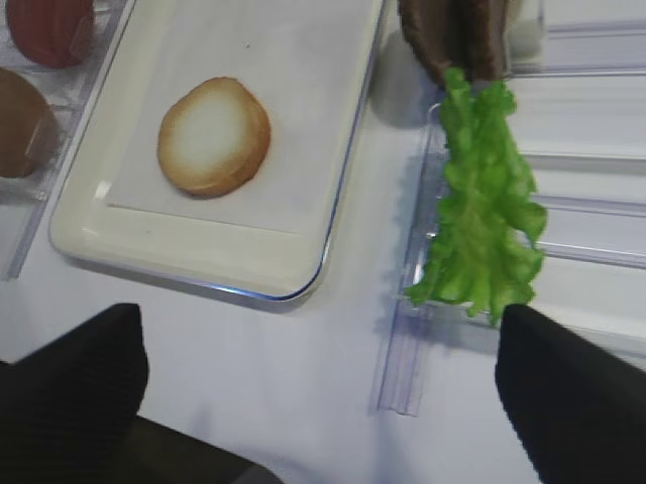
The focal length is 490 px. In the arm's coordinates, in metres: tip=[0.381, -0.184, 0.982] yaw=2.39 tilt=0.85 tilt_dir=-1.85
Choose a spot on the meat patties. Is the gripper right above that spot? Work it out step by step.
Meat patties: at (18, 126)
Going straight down, the gripper lands at: (469, 372)
Offset right in the picture ≈ -0.356 m
Offset up in the picture ≈ 0.215 m
Picture right, in the arm's axes = (cos(yaw), sin(yaw)) = (cos(2.39), sin(2.39)) = (-0.731, 0.683)
Picture up, in the arm's axes = (-sin(yaw), cos(yaw)) = (-0.683, -0.731)
Move = offset right × picture right + offset up × picture up = -0.356 × (-0.731, 0.683) + 0.215 × (-0.683, -0.731) = (0.113, -0.400) m
New position = tip + move = (0.381, -0.184) + (0.113, -0.400) = (0.494, -0.584) m
Length of the move = √(0.113² + (-0.400)²) = 0.416 m
Lined up (within 0.02 m)? 0.416 ≥ 0.02, so no
